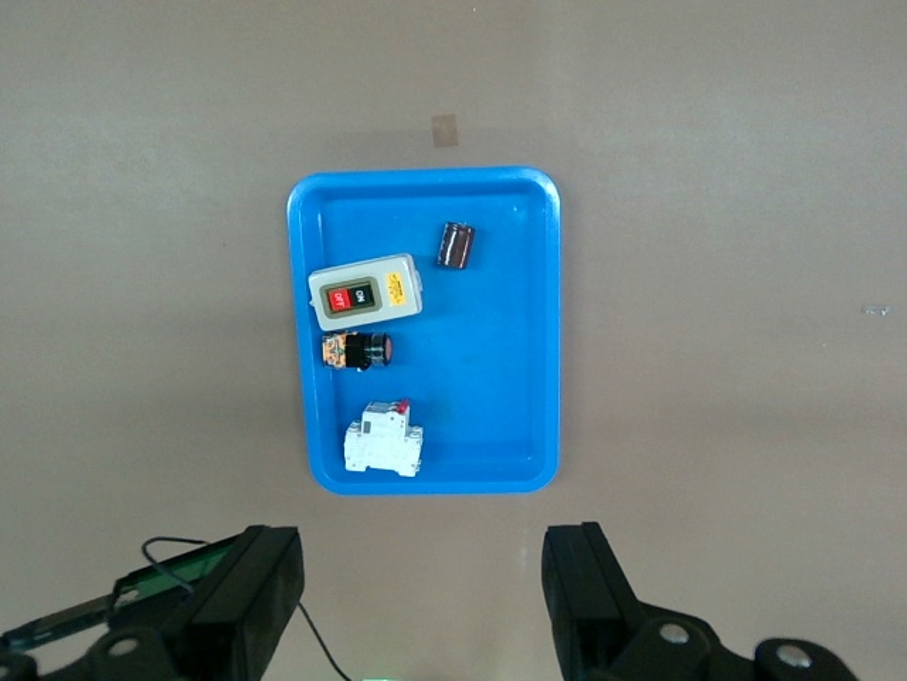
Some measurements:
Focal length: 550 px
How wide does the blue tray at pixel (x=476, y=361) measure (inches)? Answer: 10.3 in
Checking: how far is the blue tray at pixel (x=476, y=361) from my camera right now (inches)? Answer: 23.0 in
